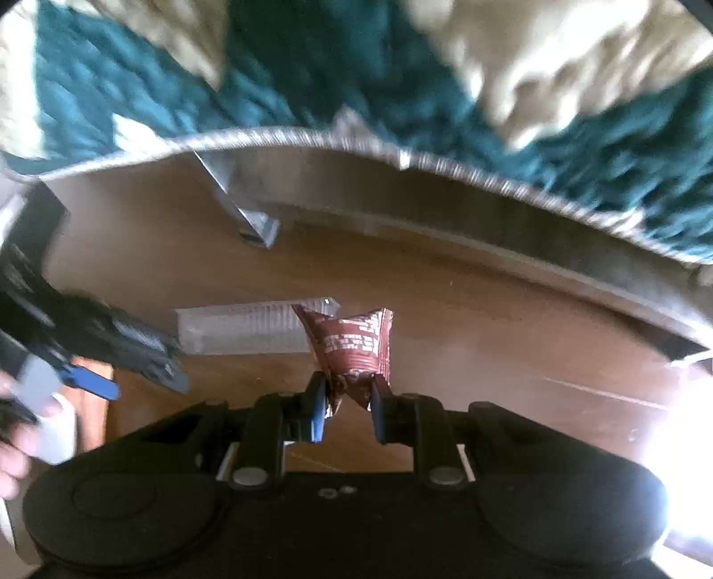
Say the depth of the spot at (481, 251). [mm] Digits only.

242

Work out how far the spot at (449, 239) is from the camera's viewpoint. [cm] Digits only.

24.0

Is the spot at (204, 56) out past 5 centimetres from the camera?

Yes

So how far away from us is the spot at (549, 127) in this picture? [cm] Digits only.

8.9

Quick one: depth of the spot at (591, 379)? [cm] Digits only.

27.1

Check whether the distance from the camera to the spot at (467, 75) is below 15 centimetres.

Yes

